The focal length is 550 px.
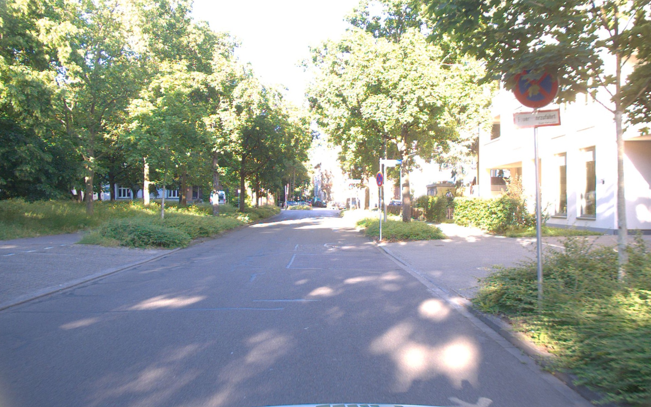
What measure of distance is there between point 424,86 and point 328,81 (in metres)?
3.60

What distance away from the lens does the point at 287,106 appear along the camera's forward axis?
44232 millimetres

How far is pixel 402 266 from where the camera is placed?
13.7 m

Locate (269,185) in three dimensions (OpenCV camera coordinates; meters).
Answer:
(-5.82, -1.74, 56.99)

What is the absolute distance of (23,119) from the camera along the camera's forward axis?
20.6 meters

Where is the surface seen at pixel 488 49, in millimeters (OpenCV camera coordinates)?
(2128, -1919, 7133)

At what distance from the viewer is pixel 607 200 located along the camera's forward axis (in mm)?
22227

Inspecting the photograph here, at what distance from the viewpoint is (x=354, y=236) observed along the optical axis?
2544 centimetres

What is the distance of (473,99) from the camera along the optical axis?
21353 millimetres

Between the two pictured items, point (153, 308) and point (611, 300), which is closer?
point (611, 300)

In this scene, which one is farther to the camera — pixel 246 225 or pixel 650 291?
pixel 246 225

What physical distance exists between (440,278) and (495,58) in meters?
4.85

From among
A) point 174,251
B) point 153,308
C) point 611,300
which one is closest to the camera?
point 611,300

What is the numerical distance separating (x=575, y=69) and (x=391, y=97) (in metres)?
15.2

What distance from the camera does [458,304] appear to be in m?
8.37

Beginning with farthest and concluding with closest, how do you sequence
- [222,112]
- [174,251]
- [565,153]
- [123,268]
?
[222,112] → [565,153] → [174,251] → [123,268]

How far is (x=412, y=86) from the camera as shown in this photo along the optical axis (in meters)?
19.4

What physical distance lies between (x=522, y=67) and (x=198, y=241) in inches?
667

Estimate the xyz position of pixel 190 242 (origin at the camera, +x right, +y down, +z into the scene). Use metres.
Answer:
(-4.99, 1.39, 20.39)

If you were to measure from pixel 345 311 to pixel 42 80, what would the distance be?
16919mm

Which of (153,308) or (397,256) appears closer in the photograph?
(153,308)

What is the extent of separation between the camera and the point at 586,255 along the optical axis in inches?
297

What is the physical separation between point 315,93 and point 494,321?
15.7 meters
